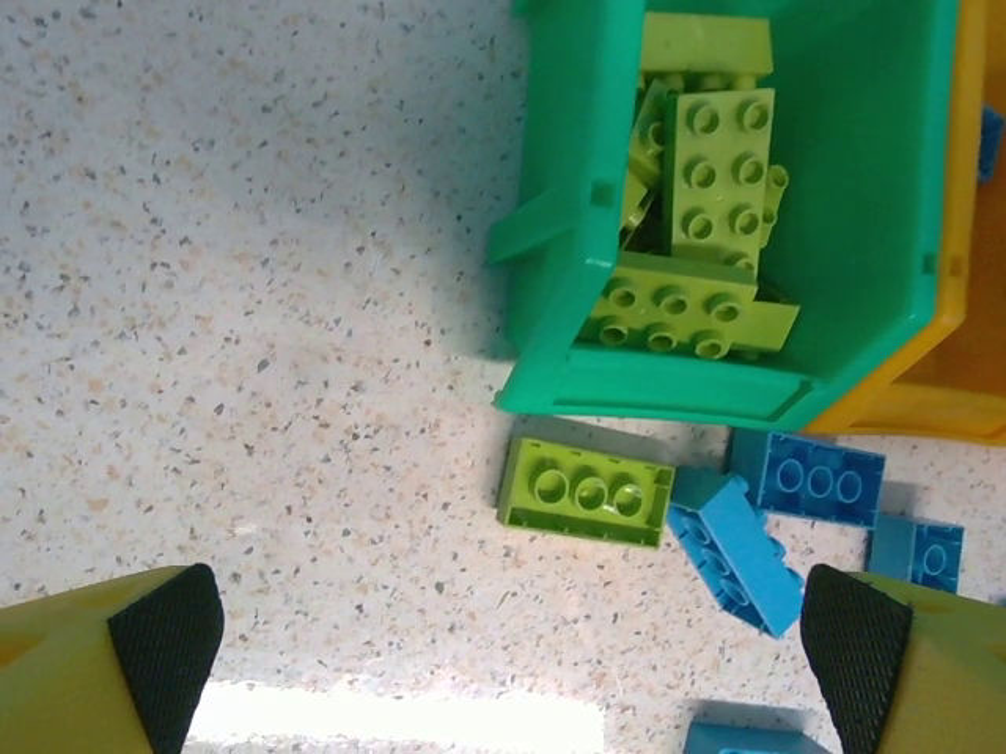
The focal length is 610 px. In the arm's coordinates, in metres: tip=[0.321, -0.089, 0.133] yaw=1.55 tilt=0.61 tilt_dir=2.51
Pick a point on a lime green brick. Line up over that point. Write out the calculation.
Lime green brick: at (662, 305)
Where the gripper would land: (379, 480)
Gap right in the picture ≈ 0.081 m
Gap up in the picture ≈ 0.058 m
Picture right, in the arm's axes = (cos(yaw), sin(yaw)) = (cos(1.55), sin(1.55)) = (0.021, 1.000)
Picture up, in the arm's axes = (-sin(yaw), cos(yaw)) = (-1.000, 0.021)
Move = gap right × picture right + gap up × picture up = 0.081 × (0.021, 1.000) + 0.058 × (-1.000, 0.021) = (-0.056, 0.082) m
Target = tip + move = (0.321, -0.089) + (-0.056, 0.082) = (0.265, -0.007) m
Distance to move = √((-0.056)² + 0.082²) = 0.099 m
Lined up to begin with (within 0.02 m)? 0.099 ≥ 0.02, so no
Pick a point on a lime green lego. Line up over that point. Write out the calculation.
Lime green lego: at (560, 487)
Where the gripper would land: (379, 480)
Gap right in the picture ≈ 0.063 m
Gap up in the picture ≈ -0.005 m
Picture right, in the arm's axes = (cos(yaw), sin(yaw)) = (cos(1.55), sin(1.55)) = (0.021, 1.000)
Picture up, in the arm's axes = (-sin(yaw), cos(yaw)) = (-1.000, 0.021)
Move = gap right × picture right + gap up × picture up = 0.063 × (0.021, 1.000) + (-0.005) × (-1.000, 0.021) = (0.006, 0.063) m
Target = tip + move = (0.321, -0.089) + (0.006, 0.063) = (0.327, -0.026) m
Distance to move = √(0.006² + 0.063²) = 0.063 m
Lined up to begin with (within 0.02 m)? 0.063 ≥ 0.02, so no
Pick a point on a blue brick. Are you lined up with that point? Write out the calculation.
Blue brick: at (714, 522)
Where the gripper would land: (379, 480)
Gap right in the picture ≈ 0.112 m
Gap up in the picture ≈ -0.016 m
Picture right, in the arm's axes = (cos(yaw), sin(yaw)) = (cos(1.55), sin(1.55)) = (0.021, 1.000)
Picture up, in the arm's axes = (-sin(yaw), cos(yaw)) = (-1.000, 0.021)
Move = gap right × picture right + gap up × picture up = 0.112 × (0.021, 1.000) + (-0.016) × (-1.000, 0.021) = (0.018, 0.112) m
Target = tip + move = (0.321, -0.089) + (0.018, 0.112) = (0.339, 0.023) m
Distance to move = √(0.018² + 0.112²) = 0.113 m
Lined up (within 0.02 m)? 0.113 ≥ 0.02, so no
